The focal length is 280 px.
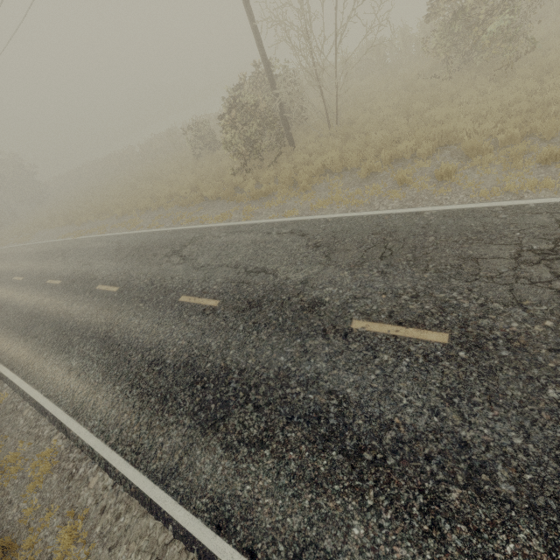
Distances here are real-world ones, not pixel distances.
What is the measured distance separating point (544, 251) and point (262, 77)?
49.7ft

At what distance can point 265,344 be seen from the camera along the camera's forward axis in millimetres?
5555

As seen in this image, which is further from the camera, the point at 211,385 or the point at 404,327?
the point at 211,385

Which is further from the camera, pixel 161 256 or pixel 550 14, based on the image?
pixel 550 14

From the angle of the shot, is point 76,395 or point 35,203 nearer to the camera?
point 76,395

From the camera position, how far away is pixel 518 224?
532 centimetres

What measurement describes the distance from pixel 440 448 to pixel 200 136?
2088cm

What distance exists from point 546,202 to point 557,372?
3.79 m

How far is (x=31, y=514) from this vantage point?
5.21 metres

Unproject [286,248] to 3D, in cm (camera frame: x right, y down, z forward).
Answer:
(18, -88, 769)

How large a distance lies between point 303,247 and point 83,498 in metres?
6.78

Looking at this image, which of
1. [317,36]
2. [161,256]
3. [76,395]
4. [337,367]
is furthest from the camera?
[317,36]

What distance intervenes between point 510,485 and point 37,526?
293 inches

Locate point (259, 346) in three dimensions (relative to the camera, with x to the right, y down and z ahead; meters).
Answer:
(-0.41, 1.32, 5.59)

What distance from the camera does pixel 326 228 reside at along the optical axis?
302 inches

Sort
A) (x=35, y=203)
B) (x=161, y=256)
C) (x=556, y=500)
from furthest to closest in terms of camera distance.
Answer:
(x=35, y=203), (x=161, y=256), (x=556, y=500)

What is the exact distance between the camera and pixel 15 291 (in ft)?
46.5

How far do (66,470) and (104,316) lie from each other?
14.4ft

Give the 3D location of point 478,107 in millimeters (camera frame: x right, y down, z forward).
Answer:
(6387, -5569, 9023)

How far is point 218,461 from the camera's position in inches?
172

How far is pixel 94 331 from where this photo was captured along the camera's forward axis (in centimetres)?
848

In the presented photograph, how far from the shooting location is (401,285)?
17.4 feet

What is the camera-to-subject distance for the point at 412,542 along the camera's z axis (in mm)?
2975
